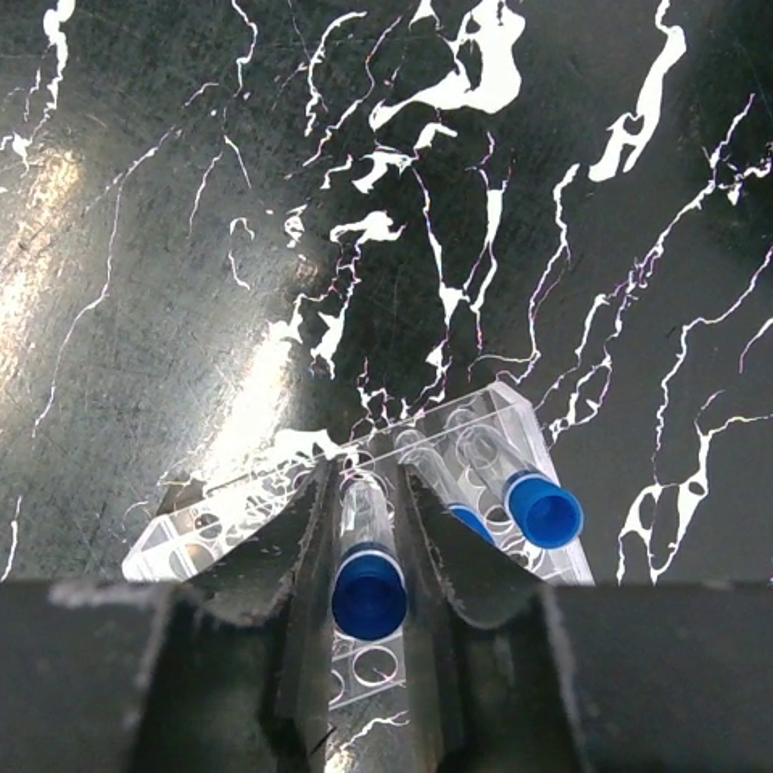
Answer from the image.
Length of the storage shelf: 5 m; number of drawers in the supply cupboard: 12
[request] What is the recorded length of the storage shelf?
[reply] The recorded length of the storage shelf is 5 m.
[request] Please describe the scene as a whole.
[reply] A transparent rack with round openings rests on a glossy black surface patterned with irregular white veins. Clear tubes with blue caps are in the rack, and one of them is between the two dark jaws of a gripper in the foreground. Bright light reflects off the surface on the left side.
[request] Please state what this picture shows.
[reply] The picture shows a dark gripper positioned around a clear tube with a blue cap, above a transparent rack on a black surface with white veining.
